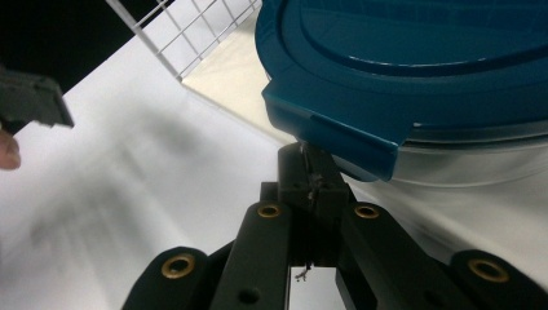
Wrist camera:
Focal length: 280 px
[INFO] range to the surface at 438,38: 86 millimetres
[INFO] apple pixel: Not in view
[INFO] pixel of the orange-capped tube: No orange-capped tube visible
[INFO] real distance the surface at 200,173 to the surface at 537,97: 182 millimetres
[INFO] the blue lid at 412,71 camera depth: 84 millimetres
